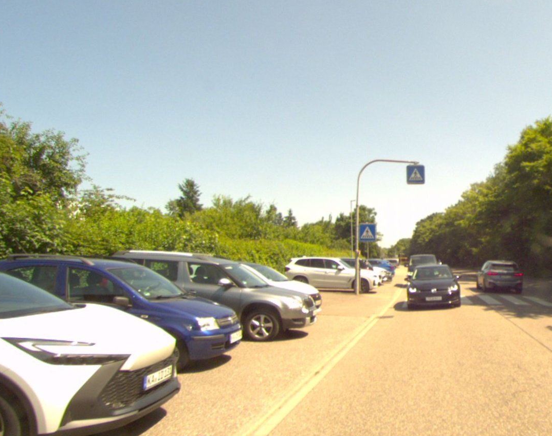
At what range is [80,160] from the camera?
21.0 metres

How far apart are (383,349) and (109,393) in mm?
5751

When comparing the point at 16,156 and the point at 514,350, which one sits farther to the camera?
the point at 16,156

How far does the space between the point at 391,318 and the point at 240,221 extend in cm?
2019

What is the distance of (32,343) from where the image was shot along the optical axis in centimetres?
454

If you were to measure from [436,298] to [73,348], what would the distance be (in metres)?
11.1

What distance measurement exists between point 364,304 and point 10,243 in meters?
10.7

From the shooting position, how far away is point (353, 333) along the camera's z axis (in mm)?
10910

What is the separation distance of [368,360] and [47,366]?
519cm

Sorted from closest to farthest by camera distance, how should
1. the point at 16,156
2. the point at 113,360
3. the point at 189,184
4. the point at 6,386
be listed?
the point at 6,386 < the point at 113,360 < the point at 16,156 < the point at 189,184

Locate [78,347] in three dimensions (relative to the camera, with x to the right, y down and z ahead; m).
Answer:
(-1.53, 1.11, 4.58)

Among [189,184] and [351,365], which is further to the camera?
[189,184]

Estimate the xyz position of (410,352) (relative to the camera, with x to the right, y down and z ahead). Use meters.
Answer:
(2.47, 2.48, 8.26)

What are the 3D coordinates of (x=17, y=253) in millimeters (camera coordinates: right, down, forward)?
(-4754, 787, 11480)

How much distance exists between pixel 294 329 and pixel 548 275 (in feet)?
102

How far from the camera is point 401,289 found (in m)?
25.4

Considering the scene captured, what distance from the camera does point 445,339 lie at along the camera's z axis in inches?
372

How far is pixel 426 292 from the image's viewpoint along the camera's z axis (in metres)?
13.9

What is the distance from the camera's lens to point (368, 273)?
71.8 feet

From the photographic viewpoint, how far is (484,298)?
61.1ft

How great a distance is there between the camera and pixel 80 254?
1291 cm

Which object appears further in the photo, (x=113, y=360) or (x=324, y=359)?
(x=324, y=359)

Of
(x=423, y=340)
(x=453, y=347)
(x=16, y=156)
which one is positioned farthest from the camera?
(x=16, y=156)
